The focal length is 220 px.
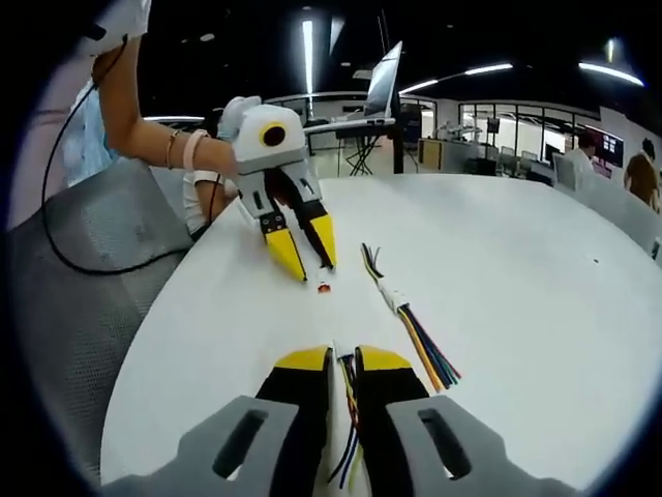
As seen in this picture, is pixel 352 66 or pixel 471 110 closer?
pixel 352 66

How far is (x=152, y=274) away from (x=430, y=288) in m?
0.310

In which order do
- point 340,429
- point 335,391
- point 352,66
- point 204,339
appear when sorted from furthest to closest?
point 352,66
point 204,339
point 335,391
point 340,429

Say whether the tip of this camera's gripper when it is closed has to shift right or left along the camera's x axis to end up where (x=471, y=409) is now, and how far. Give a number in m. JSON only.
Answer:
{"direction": "right", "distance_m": 0.062}

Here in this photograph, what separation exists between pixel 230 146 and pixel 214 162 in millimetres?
29

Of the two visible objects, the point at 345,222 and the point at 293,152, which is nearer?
the point at 293,152

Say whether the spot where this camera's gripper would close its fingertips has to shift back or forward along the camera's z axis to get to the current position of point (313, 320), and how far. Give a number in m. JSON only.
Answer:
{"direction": "forward", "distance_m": 0.026}

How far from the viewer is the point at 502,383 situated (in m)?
0.087

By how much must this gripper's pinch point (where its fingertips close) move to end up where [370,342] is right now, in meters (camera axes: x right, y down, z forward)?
(0.010, 0.004, 0.006)

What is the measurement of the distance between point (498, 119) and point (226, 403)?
16.768 ft

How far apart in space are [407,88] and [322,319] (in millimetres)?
6389

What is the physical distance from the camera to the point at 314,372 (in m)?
0.081

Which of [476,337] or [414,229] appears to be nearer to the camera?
[476,337]

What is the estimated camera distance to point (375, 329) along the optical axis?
0.467 feet

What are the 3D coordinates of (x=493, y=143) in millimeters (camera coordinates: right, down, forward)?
(3576, -2502, 3610)

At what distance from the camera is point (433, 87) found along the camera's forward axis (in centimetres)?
411.5

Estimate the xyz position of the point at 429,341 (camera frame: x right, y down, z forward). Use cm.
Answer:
(6.0, 5.9, 12.6)

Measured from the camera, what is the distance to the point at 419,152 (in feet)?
14.036

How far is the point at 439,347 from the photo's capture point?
122 mm

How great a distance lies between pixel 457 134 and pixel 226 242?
5391mm

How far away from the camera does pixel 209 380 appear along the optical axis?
0.348 ft

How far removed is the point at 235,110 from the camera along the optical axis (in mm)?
169

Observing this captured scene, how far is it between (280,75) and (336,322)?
5.468m

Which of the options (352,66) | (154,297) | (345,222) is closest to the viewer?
(154,297)

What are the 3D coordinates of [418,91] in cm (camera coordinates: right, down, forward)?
(216.7, -436.3, 445.3)

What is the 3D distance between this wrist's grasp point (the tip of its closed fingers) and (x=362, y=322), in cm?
2.3

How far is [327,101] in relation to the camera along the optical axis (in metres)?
4.759
